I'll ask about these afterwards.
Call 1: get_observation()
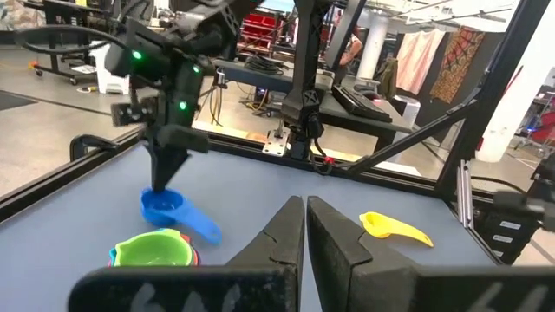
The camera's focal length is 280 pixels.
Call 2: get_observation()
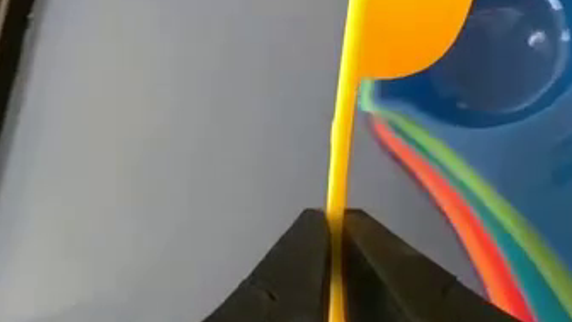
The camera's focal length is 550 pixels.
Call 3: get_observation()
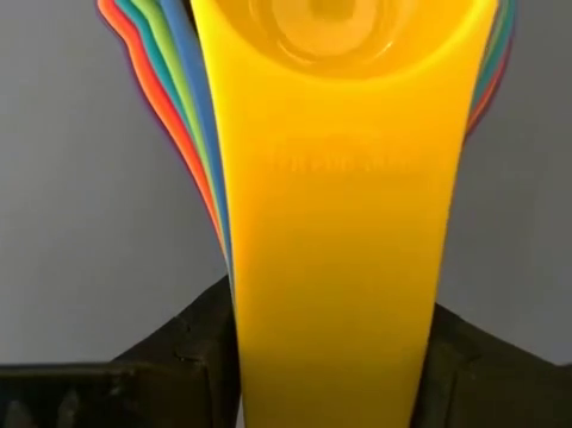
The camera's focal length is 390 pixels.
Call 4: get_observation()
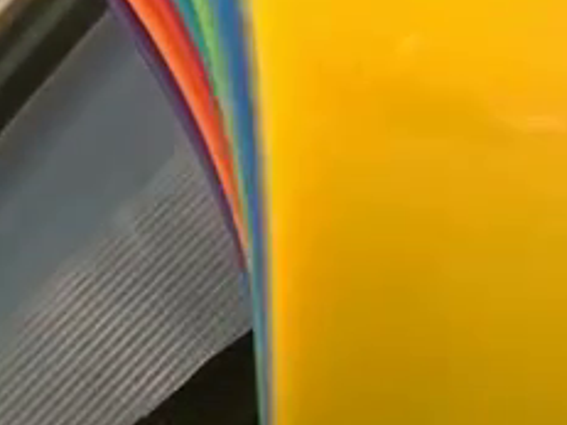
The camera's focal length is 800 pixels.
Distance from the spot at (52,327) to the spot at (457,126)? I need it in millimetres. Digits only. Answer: 217
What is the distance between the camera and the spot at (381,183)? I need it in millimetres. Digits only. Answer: 66
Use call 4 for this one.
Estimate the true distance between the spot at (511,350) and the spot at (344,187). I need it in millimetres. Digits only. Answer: 20
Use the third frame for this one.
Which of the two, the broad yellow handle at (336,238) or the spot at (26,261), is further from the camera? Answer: spot at (26,261)
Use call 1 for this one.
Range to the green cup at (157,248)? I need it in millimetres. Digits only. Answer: 307
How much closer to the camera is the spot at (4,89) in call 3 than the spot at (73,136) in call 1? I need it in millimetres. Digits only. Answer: 2235
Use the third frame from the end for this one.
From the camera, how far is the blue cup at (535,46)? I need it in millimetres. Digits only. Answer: 195
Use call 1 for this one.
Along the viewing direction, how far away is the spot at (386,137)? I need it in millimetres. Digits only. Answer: 1045
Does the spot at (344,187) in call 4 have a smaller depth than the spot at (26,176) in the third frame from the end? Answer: Yep.
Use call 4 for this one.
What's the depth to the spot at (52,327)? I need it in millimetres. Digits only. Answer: 258
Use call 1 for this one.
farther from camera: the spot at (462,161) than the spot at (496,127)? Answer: Nope.
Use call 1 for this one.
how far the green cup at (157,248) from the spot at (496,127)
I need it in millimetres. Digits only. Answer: 4521
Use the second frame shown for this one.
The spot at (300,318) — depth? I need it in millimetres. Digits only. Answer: 65
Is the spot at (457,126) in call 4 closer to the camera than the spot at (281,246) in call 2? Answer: Yep.
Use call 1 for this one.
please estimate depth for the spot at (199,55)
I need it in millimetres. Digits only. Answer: 402
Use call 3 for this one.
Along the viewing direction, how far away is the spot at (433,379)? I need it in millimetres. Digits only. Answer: 67
